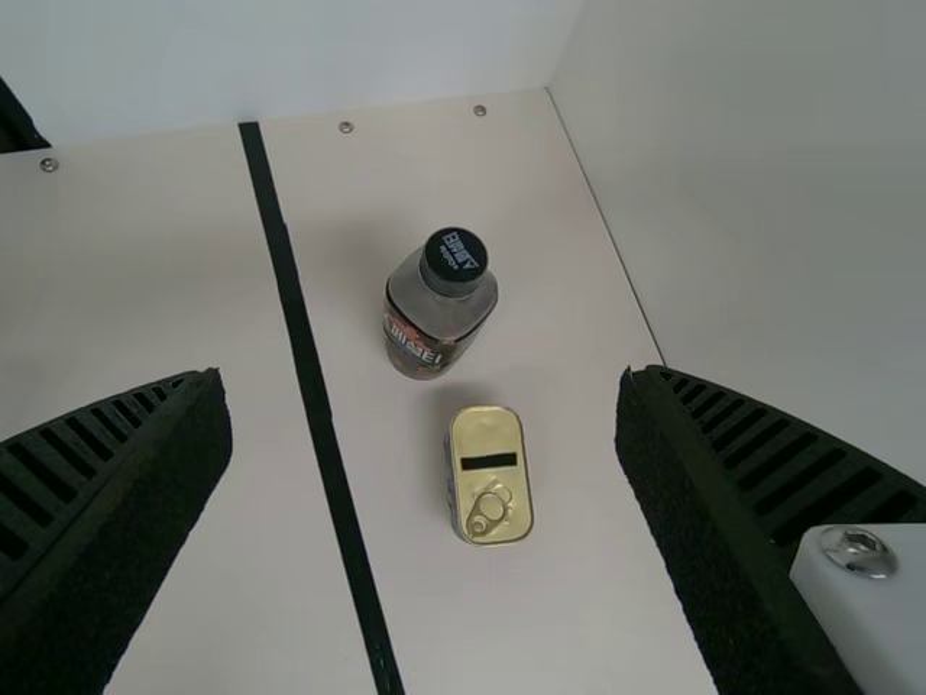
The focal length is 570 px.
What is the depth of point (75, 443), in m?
0.085
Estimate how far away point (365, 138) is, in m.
0.551
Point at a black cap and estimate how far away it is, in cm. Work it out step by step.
Location: (455, 259)
Endpoints: (438, 291), (468, 231)
Apparent size = √((468 − 438)² + (291 − 231)²) = 67 px
Actual size ≈ 4.1 cm
Depth = focal length × actual size / apparent size = 570 × 4.1 / 67 = 34.9 cm
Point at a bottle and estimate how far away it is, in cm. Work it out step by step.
Location: (442, 293)
Endpoints: (396, 268), (475, 335)
Apparent size = √((475 − 396)² + (335 − 268)²) = 104 px
Actual size ≈ 6.7 cm
Depth = focal length × actual size / apparent size = 570 × 6.7 / 104 = 36.7 cm
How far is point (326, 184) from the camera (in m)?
0.526
